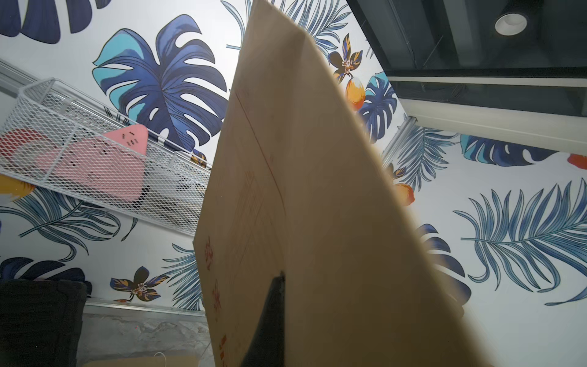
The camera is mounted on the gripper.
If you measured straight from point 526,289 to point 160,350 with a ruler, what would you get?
About 32.8 in
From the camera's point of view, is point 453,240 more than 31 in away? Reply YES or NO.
NO
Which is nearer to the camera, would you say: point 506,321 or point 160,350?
Point 506,321
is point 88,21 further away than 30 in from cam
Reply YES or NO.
NO
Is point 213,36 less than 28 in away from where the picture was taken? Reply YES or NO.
YES
